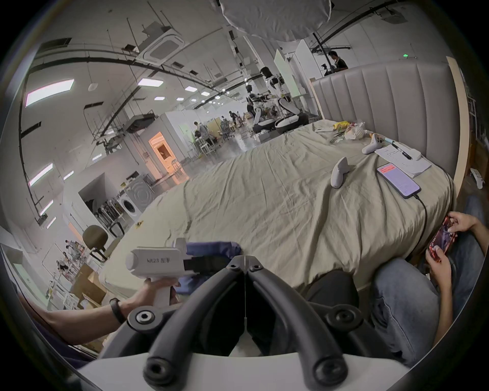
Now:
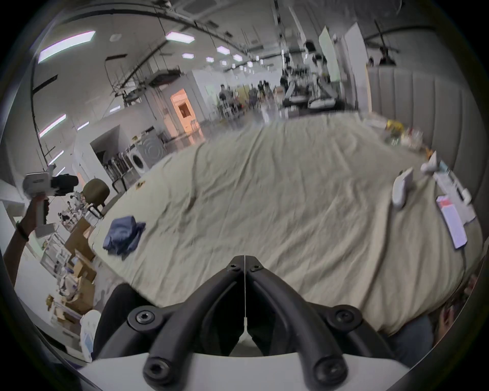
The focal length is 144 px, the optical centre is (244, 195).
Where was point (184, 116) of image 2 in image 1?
[164, 157]
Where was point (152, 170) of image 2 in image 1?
[146, 211]
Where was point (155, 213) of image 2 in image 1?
[162, 240]
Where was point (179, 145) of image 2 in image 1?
[165, 186]
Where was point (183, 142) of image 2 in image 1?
[168, 183]
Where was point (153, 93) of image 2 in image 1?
[131, 139]
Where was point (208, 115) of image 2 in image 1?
[187, 153]
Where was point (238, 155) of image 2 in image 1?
[218, 185]
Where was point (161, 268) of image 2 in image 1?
hidden
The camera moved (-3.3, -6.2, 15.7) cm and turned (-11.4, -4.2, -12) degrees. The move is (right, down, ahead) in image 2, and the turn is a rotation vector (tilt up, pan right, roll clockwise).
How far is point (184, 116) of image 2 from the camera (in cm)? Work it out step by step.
Same point in image 1: (164, 157)
Lens distortion: too large to triangulate
Estimated depth ≈ 639.7 cm
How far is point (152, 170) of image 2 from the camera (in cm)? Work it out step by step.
Same point in image 1: (146, 211)
Lens distortion: too large to triangulate
Estimated depth ≈ 109.8 cm
